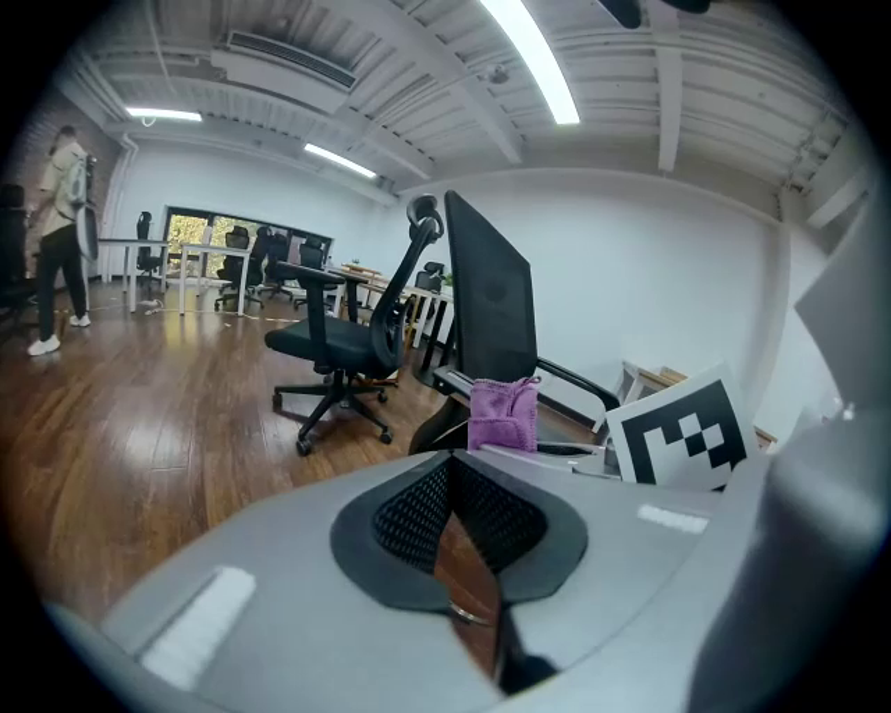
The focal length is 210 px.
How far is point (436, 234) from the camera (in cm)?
84.5
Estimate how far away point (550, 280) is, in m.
2.062
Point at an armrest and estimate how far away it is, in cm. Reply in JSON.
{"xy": [610, 401], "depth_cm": 56.0}
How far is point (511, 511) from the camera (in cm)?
6.6
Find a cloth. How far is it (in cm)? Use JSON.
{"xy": [503, 410], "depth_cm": 19.2}
